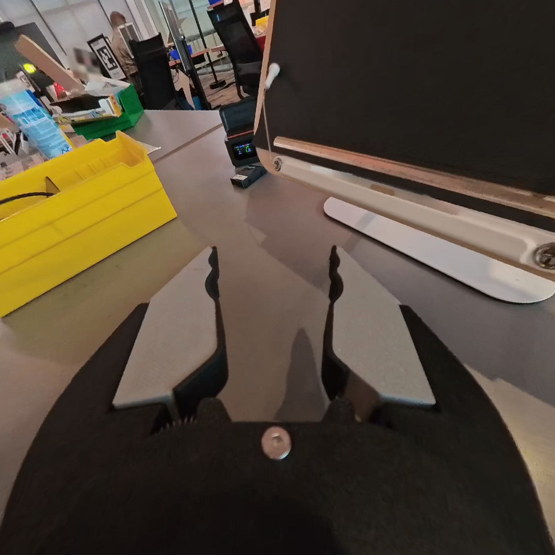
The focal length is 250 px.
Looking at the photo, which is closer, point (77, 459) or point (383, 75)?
point (77, 459)

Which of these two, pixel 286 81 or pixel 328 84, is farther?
pixel 286 81

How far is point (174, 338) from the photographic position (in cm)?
7.7

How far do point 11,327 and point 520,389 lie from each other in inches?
19.70

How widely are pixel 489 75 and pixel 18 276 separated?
47.5 cm

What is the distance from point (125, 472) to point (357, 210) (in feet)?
0.994

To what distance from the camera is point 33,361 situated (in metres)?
0.263

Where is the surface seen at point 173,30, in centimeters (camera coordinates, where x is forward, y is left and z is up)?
(140.9, 60.9, 144.6)

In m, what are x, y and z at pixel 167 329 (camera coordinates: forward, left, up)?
(0.080, 0.035, -0.016)

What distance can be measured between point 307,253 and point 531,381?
0.193 meters

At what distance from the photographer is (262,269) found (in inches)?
10.81

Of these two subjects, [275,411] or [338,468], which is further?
[275,411]

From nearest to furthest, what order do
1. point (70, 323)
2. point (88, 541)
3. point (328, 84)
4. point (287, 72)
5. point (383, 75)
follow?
point (88, 541) < point (383, 75) < point (328, 84) < point (287, 72) < point (70, 323)

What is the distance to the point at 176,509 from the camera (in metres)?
0.042

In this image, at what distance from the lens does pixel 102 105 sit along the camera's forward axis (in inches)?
31.21

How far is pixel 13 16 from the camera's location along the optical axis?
4.635 m

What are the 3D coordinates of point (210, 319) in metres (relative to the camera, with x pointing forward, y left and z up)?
(0.084, 0.023, -0.014)

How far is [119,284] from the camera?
0.315m

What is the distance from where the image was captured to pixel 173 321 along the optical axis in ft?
0.272

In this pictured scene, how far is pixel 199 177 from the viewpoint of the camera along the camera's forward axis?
1.578ft

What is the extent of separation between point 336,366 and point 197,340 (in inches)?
1.63

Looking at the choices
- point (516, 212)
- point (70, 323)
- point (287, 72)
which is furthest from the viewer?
point (70, 323)

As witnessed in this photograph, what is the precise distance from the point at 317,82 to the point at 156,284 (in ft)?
0.864
